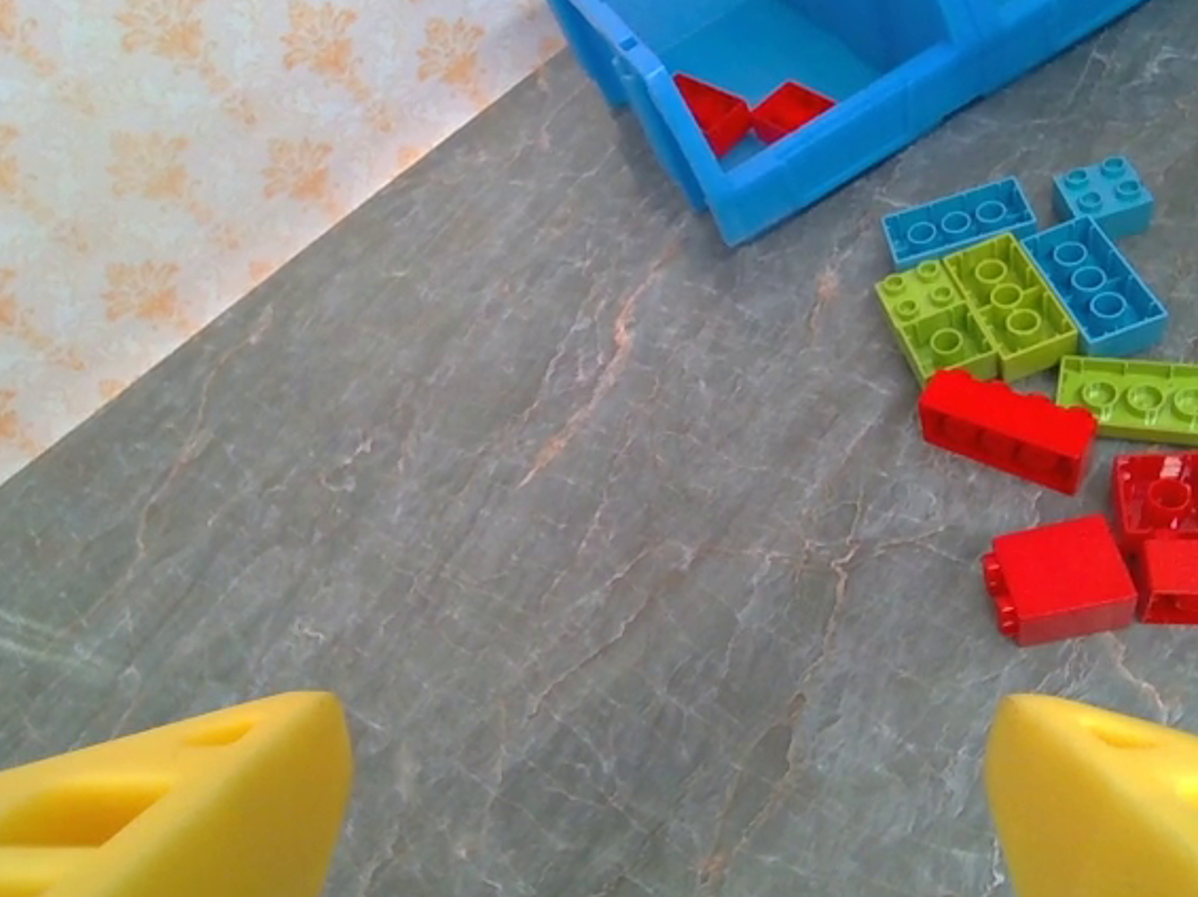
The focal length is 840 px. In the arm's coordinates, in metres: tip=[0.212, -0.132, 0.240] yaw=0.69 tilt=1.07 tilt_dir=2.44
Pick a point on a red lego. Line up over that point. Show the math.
Red lego: at (1010, 430)
Spot straight below the gripper: (894, 890)
Gap right in the picture ~ 0.071 m
Gap up in the picture ~ 0.150 m
Picture right, in the arm's axes = (cos(yaw), sin(yaw)) = (cos(0.69), sin(0.69)) = (0.771, 0.637)
Picture up, in the arm's axes = (-sin(yaw), cos(yaw)) = (-0.637, 0.771)
Move = gap right * picture right + gap up * picture up = 0.071 * (0.771, 0.637) + 0.150 * (-0.637, 0.771) = (-0.041, 0.161) m
New position = tip + move = (0.212, -0.132) + (-0.041, 0.161) = (0.171, 0.029) m
Length of the move = sqrt((-0.041)**2 + 0.161**2) = 0.166 m
Lined up before moving (within 0.02 m)? 0.166 >= 0.02, so no
